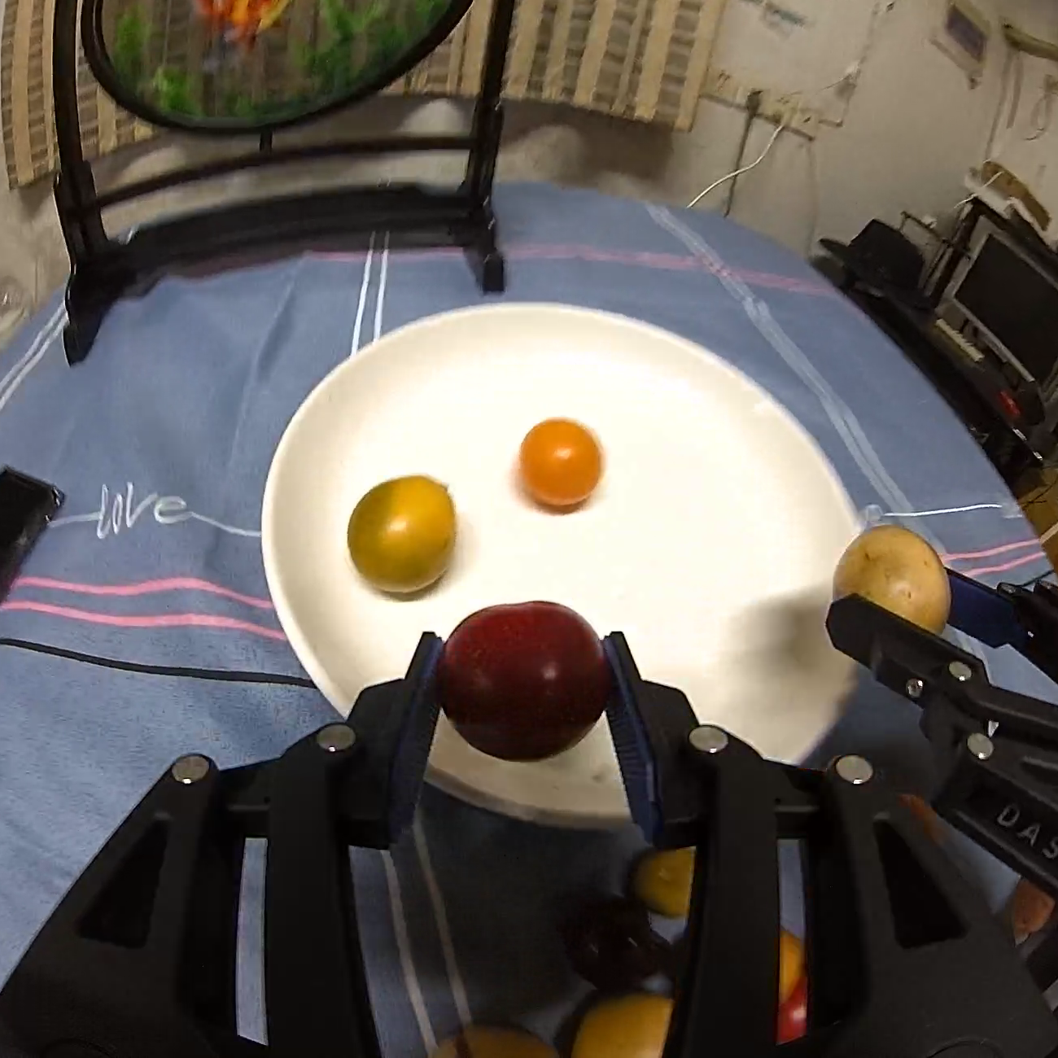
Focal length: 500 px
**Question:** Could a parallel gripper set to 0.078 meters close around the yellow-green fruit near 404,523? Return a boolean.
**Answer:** true

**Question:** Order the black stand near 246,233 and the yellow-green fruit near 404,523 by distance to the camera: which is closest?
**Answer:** In this photo, of the black stand near 246,233 and the yellow-green fruit near 404,523, the one closer to the camera is the yellow-green fruit.

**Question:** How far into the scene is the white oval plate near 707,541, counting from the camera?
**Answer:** In this image, the depth of the white oval plate near 707,541 is roughly 0.216 meters.

